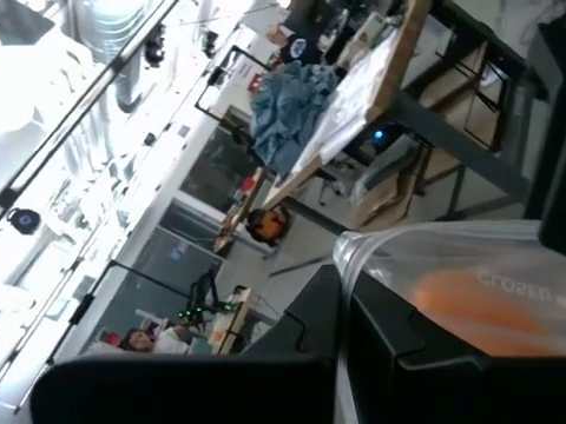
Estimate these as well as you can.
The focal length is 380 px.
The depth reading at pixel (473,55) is 1.58 metres.
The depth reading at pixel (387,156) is 2.43 metres.
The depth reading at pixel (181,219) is 4.71 metres.
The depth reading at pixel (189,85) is 4.64 metres.
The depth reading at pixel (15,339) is 3.95 metres.
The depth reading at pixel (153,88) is 4.38 metres.
